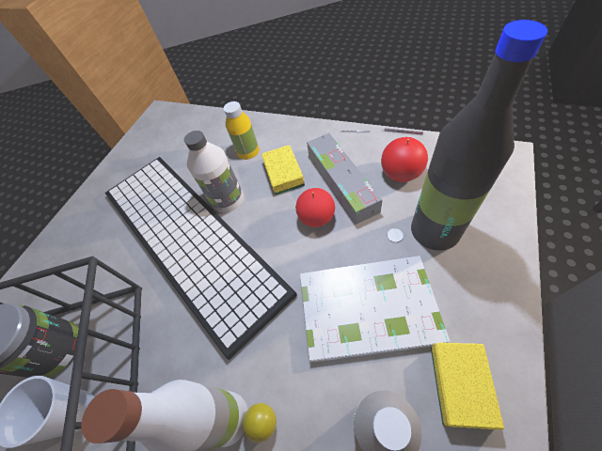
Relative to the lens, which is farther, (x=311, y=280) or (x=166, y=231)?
(x=166, y=231)

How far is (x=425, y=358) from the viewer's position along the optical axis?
39.8cm

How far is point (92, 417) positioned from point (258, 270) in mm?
293

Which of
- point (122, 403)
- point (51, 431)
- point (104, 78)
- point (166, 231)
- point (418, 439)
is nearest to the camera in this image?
point (122, 403)

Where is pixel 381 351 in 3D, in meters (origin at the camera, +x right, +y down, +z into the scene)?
(0.104, 0.164, 0.400)

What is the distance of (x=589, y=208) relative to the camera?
1.203 meters

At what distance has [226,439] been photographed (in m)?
0.333

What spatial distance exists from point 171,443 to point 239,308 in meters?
0.209

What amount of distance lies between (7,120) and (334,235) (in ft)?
8.872

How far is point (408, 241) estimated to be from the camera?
490mm

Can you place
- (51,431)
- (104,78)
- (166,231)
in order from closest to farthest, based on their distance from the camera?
(51,431) → (166,231) → (104,78)

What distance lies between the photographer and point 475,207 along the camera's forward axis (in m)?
0.383

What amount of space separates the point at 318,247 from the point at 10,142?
96.03 inches

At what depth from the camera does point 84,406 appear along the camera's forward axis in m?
0.397

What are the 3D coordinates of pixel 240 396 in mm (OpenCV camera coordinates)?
(-78, 220, 396)

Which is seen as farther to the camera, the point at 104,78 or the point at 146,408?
the point at 104,78

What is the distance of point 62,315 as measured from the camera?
501 millimetres

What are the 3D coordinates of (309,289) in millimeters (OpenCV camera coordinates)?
(13, 95, 454)

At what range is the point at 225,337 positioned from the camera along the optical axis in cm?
42.9

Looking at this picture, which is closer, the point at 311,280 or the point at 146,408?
the point at 146,408

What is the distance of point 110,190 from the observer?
616 millimetres

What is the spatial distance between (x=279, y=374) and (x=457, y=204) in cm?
31.5

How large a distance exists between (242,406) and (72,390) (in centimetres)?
18.1
